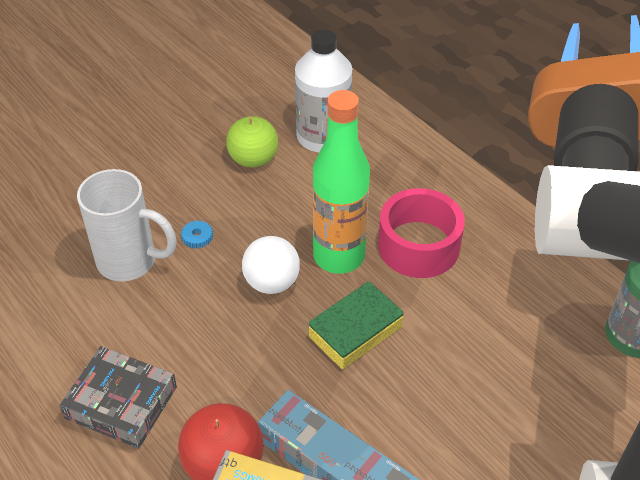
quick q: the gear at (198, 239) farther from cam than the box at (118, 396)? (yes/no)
Yes.

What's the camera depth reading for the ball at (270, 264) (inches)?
39.2

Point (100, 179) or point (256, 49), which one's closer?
point (100, 179)

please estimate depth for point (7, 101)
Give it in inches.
49.4

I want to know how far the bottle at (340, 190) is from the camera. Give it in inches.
37.7

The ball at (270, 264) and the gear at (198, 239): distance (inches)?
5.0

